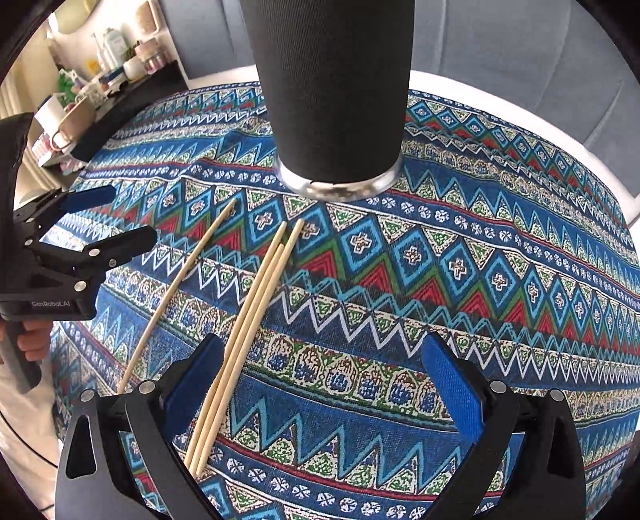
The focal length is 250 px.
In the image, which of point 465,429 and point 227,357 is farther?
point 227,357

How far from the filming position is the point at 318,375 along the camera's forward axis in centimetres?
13.4

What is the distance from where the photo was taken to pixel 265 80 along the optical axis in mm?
122

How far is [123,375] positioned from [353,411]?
0.578 ft

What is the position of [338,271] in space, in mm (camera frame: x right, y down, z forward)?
(12, 3, 161)

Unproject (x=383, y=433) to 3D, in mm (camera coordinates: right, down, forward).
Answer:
(36, 96, 114)

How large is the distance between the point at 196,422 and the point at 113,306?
132 millimetres

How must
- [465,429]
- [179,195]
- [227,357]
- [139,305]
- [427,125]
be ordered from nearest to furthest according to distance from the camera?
[465,429], [227,357], [139,305], [179,195], [427,125]

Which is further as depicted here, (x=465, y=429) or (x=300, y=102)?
(x=300, y=102)

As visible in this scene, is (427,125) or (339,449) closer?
(339,449)

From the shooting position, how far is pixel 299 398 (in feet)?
0.419

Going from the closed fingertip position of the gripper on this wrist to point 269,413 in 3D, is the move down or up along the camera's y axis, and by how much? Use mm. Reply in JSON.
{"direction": "down", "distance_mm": 50}

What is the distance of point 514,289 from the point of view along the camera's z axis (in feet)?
0.463

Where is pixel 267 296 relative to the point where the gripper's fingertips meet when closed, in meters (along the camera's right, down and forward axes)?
(-0.035, -0.017, 0.024)

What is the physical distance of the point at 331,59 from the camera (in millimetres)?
94

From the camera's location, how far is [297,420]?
0.122 metres

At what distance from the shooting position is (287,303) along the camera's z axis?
0.154 metres

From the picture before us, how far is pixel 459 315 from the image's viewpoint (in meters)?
0.140

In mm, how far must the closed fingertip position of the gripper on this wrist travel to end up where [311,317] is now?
21

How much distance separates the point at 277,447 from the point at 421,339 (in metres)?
0.109

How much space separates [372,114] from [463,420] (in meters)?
0.165

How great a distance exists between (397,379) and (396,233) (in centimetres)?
10.0

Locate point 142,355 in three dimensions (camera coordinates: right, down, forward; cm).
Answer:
(-13.6, 6.8, 14.3)

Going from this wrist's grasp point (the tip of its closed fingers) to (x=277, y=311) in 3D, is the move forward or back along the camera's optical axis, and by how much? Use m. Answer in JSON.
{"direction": "forward", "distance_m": 0.023}

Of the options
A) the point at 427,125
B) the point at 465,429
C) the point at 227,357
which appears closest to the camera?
the point at 465,429

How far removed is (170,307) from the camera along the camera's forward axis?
16.0cm

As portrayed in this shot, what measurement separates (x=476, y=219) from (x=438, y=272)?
0.222 ft
